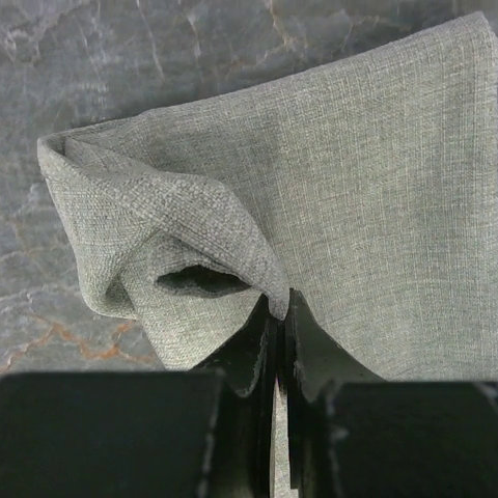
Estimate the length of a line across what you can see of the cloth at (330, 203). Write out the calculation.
Actual size ≈ 17.1 cm
Opposite edges: (60, 216), (497, 196)
Apparent size = √((497 − 60)² + (216 − 196)²) = 437 px
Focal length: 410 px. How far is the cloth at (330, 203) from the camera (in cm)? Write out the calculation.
Distance = focal length × actual size ÷ apparent size = 410 × 17.1 ÷ 437 = 16.0 cm
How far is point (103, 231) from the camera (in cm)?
13.6
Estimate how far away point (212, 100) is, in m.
0.149
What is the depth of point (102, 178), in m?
0.129
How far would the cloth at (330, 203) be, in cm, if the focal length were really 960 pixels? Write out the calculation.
Distance = focal length × actual size ÷ apparent size = 960 × 17.1 ÷ 437 = 37.6 cm
